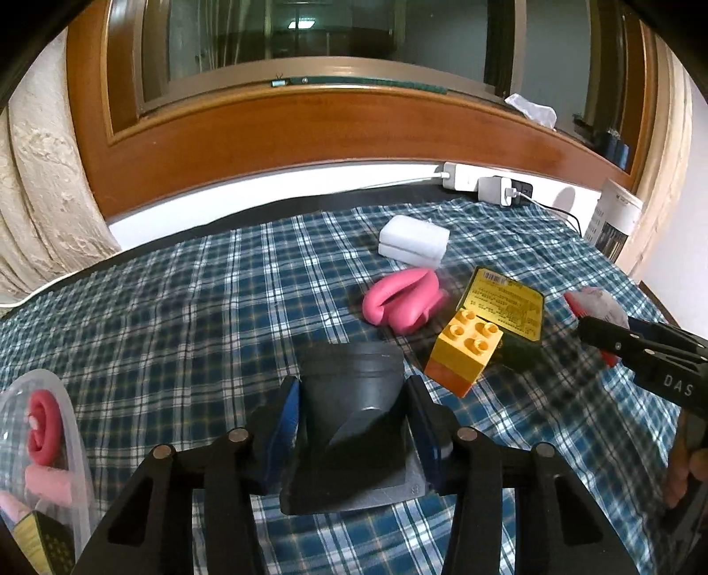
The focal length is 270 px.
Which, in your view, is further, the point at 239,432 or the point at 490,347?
the point at 490,347

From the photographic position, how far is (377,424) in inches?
3.77

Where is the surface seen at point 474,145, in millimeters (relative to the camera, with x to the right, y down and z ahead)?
(196, -274, 361)

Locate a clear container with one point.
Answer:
(75,447)

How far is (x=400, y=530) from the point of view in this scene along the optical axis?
10.1 centimetres

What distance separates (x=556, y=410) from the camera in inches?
5.64

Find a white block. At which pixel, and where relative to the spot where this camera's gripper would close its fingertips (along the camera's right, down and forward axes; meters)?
(414, 241), offset (0.053, -0.097, 0.106)

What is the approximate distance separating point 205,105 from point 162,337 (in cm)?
26.2

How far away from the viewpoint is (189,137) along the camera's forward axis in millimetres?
231

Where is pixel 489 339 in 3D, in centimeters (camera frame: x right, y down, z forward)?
(7.6, 1.6, 14.2)

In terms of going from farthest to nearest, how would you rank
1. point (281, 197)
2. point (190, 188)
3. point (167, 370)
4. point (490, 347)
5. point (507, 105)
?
point (507, 105), point (281, 197), point (190, 188), point (167, 370), point (490, 347)

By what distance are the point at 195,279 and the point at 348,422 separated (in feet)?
0.712

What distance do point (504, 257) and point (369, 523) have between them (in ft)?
0.939

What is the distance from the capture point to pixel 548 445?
6.1cm

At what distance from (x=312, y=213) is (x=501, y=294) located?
0.244 meters

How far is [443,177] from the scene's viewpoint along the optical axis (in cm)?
37.0

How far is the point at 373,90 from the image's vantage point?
264 mm

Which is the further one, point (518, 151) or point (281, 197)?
point (518, 151)

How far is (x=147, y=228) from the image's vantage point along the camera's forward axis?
0.939 ft

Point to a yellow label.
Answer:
[505,310]
